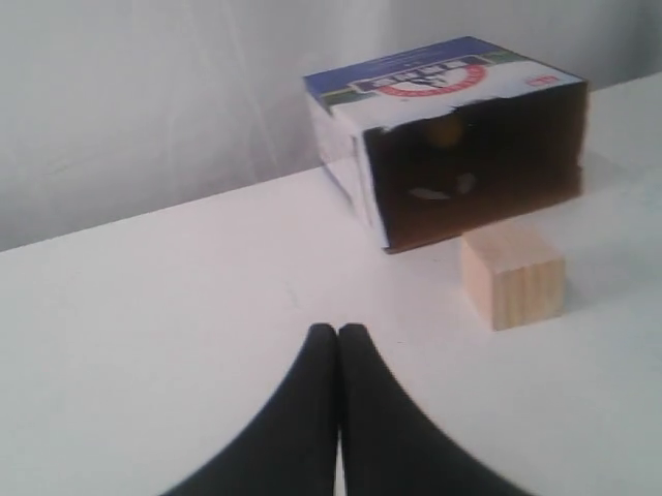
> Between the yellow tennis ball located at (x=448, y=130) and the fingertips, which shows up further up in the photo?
The yellow tennis ball located at (x=448, y=130) is further up in the photo.
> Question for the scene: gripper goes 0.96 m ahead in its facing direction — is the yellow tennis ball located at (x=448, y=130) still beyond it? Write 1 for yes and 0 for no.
0
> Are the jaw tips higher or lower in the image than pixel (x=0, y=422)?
In the image, the jaw tips appear higher than pixel (x=0, y=422).
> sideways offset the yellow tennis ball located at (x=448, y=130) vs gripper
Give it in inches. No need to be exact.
Maybe 5 in right.
